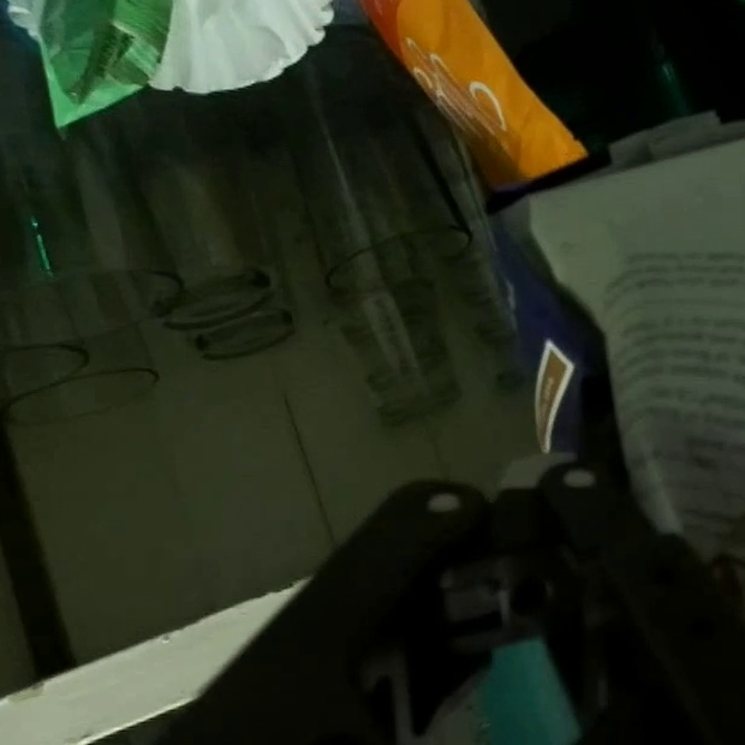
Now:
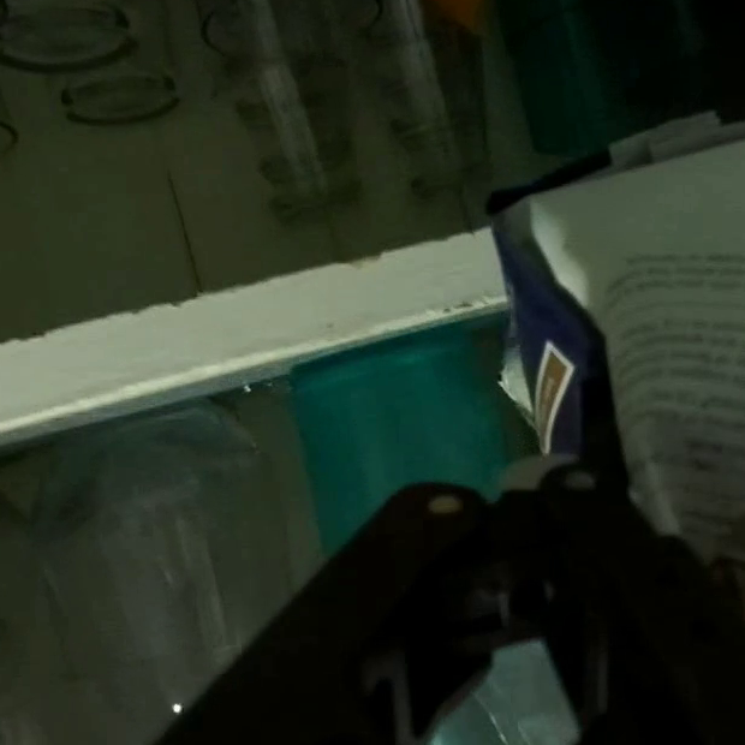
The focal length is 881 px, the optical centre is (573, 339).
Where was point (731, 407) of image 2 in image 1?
moved
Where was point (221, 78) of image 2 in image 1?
[330, 308]
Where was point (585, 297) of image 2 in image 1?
moved
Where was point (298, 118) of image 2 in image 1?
[398, 334]
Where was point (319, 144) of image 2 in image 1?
[416, 355]
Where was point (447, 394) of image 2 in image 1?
hidden
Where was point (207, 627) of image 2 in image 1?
out of view
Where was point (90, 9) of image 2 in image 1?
[237, 277]
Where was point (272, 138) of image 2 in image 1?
[375, 354]
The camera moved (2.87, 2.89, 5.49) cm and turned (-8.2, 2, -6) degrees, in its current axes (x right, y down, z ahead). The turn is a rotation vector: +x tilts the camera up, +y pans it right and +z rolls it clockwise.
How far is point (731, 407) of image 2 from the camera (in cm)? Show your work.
Match in image 1: it moved, so can't triangulate
Depth: about 15.4 cm
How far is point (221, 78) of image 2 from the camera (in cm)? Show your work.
Match in image 1: (330, 308)
Lens distortion: small
With the camera's turn undone = (330, 308) rotated by (8.2, -2, 6) degrees = (303, 152)
Shift in x = 303 - 221 = 82 px
Pixels from centre = 303 - 573 = -270 px
Depth = (focal length * move right - pixels from centre * move ahead) / shift = (881 * 2.87 - (-270) * 5.49) / 82 = (2528.47 - (-1482.3)) / 82 = 4010.77 / 82 = 48.9 cm
